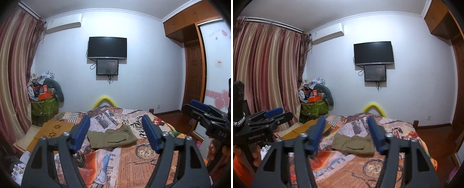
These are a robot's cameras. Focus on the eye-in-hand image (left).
Checking: how far is the bed located at [144, 162] from my camera right now? Give it in feet. Tell me briefly.

Close to 1.1 feet.

what's the real distance pixel [162, 110] to the bed located at [144, 162]
Give it in feet. Tell me briefly.

About 6.6 feet apart.

Estimate the distance that separates pixel [153, 97] and pixel [167, 53]. Give it in feet. Tell me briefly.

Close to 3.8 feet.

How much extra depth does pixel [68, 50] have over pixel [120, 168]? Give it in feet. Tell me briefly.

3.7 feet, approximately.

Distance from camera: which is greater, pixel [167, 53] or pixel [162, 110]? Tell me briefly.

Probably pixel [162, 110].

